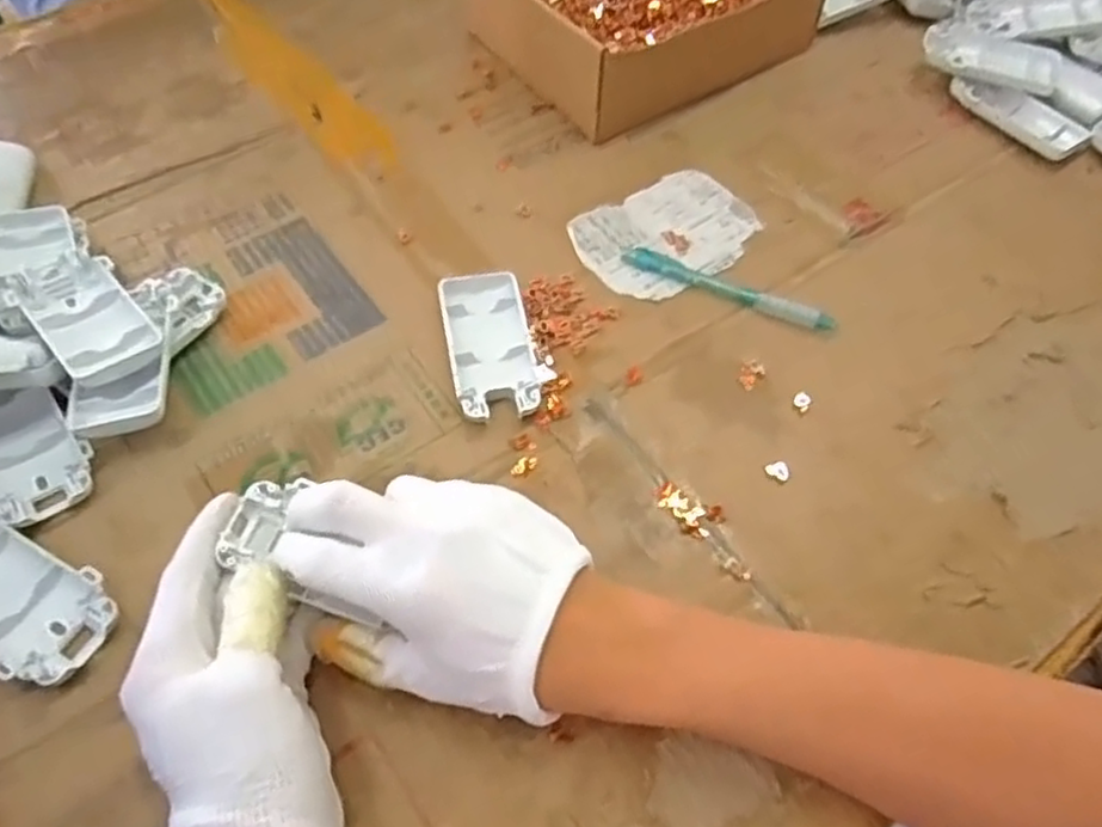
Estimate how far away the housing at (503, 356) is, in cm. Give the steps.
Edge pixels: (496, 271), (522, 419)
Actual size across the line of sight ≈ 8.4 cm
Size in the image = √((522 - 496)² + (419 - 271)²) = 150 px
Focal length ≈ 830 px
Depth = focal length · actual size / size in the image = 830 · 8.4 / 150 = 46.5 cm
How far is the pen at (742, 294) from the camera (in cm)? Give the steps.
Edge pixels: (623, 252), (835, 326)
Actual size across the line of sight ≈ 13.5 cm
Size in the image = √((835 - 623)² + (326 - 252)²) = 225 px
Depth = focal length · actual size / size in the image = 830 · 13.5 / 225 = 49.8 cm
